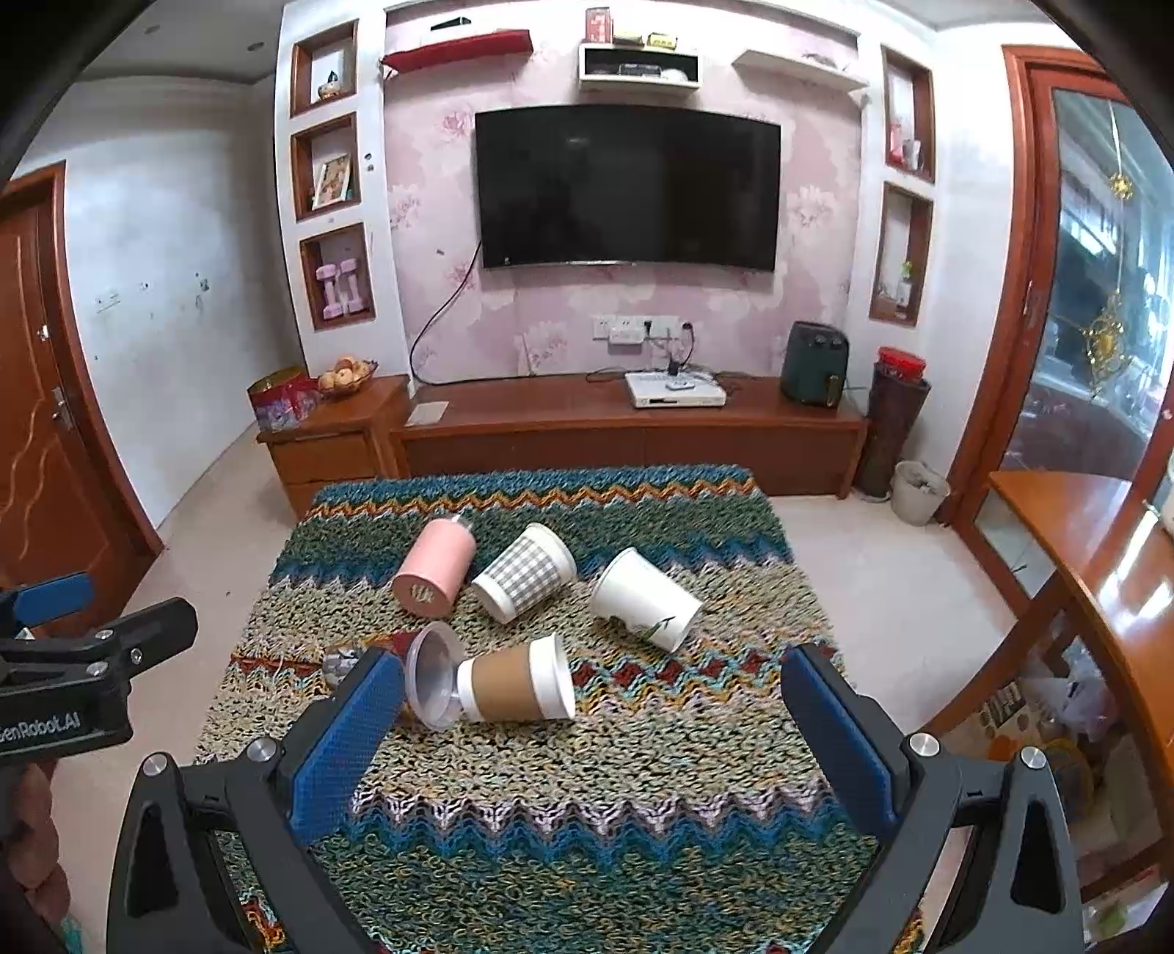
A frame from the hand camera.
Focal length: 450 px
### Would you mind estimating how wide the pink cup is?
6.2cm

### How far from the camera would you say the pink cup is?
40.7cm

